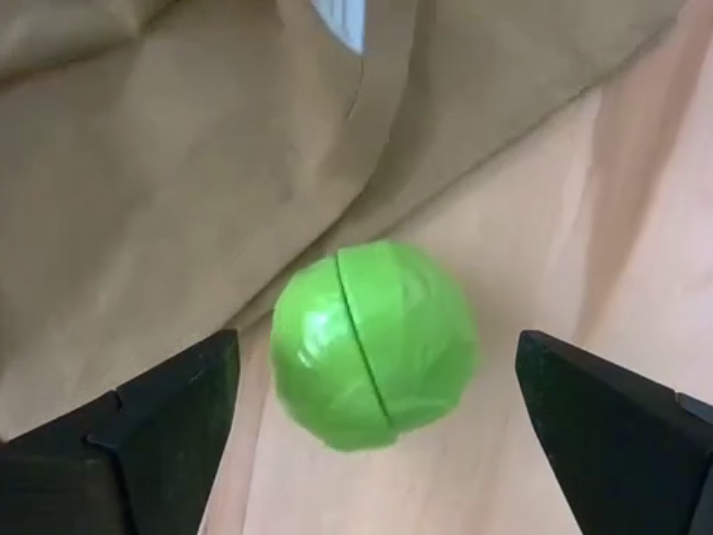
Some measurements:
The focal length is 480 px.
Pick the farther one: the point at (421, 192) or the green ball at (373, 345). the point at (421, 192)
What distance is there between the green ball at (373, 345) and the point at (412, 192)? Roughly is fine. roughly 55mm
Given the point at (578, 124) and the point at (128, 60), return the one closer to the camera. the point at (128, 60)
